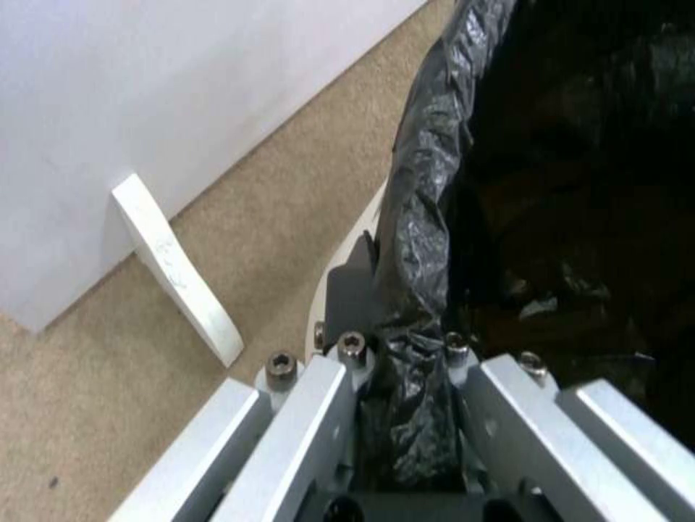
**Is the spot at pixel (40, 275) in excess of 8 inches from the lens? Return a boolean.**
True

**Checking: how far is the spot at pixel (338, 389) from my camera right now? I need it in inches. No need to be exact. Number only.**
3

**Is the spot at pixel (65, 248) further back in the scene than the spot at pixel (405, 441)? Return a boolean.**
True

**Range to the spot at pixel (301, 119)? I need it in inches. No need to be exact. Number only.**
19

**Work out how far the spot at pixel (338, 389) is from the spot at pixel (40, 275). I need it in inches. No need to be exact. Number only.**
13

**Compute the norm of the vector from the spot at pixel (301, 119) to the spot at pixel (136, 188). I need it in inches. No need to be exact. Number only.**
10

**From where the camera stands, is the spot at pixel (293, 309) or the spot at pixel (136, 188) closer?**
spot at pixel (136, 188)

